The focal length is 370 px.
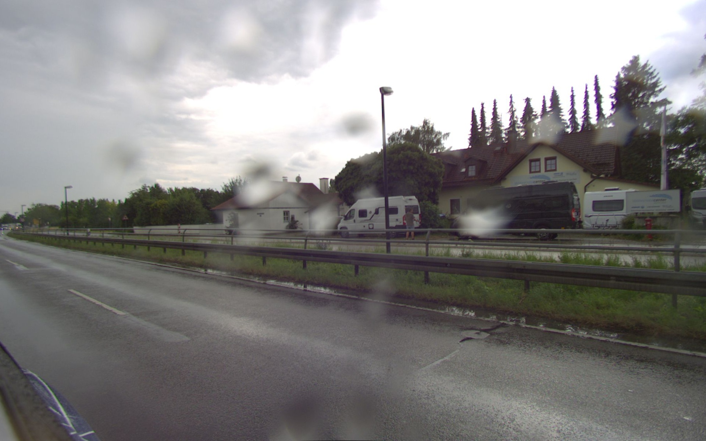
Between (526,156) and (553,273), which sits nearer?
(553,273)

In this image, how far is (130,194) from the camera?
2342 inches

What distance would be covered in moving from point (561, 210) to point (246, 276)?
14620 mm

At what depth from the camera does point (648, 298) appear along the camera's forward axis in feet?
19.8

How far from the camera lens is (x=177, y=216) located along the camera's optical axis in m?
42.9

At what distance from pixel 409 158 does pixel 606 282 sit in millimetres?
21910

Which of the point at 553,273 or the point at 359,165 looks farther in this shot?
the point at 359,165

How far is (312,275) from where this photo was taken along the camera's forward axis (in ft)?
31.3

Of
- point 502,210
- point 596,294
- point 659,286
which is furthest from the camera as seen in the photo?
point 502,210

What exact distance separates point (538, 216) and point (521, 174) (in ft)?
46.1

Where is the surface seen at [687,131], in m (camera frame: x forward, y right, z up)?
(15.76, 14.61, 3.65)

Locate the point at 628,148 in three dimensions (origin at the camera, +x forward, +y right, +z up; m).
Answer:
(37.97, 29.11, 7.13)

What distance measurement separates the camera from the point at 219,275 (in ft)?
36.1

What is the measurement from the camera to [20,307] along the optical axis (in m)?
6.79

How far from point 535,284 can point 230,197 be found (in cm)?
4245

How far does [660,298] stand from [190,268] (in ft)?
43.8

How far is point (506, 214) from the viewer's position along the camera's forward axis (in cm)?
1882

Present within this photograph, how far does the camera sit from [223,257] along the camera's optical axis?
49.6 feet

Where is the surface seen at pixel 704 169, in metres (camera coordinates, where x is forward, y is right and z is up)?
(45.93, 44.67, 5.98)

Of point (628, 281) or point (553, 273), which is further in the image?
point (553, 273)

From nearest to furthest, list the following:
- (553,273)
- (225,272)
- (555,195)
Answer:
(553,273), (225,272), (555,195)

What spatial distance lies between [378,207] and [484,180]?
13245 millimetres

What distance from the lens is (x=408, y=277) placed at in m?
8.40
